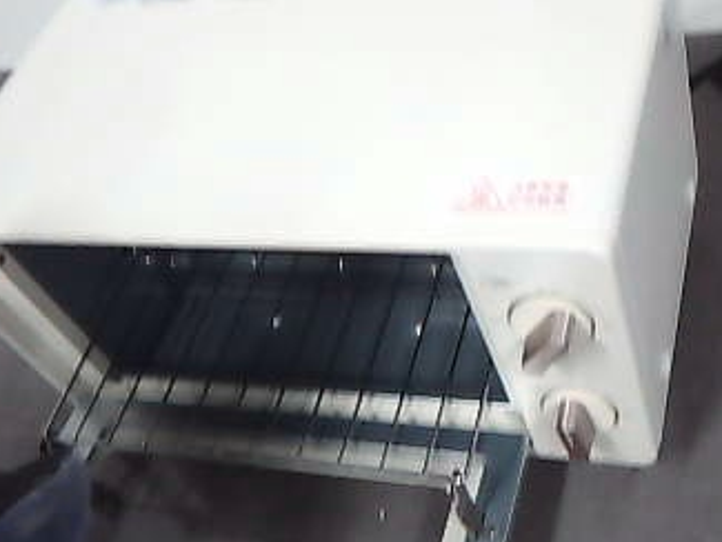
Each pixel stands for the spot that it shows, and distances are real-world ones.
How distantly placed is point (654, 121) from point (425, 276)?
0.19 meters

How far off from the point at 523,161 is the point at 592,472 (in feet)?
0.68

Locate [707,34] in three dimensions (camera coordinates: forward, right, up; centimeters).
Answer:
(73.0, 25.8, 17.7)

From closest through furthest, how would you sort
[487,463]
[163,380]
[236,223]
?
[236,223] → [487,463] → [163,380]

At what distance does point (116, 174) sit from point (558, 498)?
28.4 cm

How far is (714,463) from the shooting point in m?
0.52

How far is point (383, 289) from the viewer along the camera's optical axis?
0.61 m

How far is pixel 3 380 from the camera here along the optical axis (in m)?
0.72

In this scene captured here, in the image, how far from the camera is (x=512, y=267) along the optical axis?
396 millimetres

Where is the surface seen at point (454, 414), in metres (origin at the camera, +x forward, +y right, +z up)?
(0.525, 0.049, -0.076)

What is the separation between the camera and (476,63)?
464 mm

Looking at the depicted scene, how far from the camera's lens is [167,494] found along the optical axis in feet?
2.02

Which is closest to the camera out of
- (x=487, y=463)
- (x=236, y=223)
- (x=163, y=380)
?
(x=236, y=223)

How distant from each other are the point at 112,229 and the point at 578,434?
236 mm

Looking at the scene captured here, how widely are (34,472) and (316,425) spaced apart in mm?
454

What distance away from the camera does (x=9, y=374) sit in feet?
2.38

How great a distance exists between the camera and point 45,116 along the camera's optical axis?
1.796ft

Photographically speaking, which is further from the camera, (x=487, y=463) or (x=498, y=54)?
(x=487, y=463)

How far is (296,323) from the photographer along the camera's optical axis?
0.61 m

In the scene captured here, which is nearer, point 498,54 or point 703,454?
point 498,54

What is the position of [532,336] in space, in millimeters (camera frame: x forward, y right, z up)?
(422, 73, -28)

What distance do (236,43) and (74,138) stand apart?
0.10 m

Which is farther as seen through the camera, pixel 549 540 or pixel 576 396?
pixel 549 540
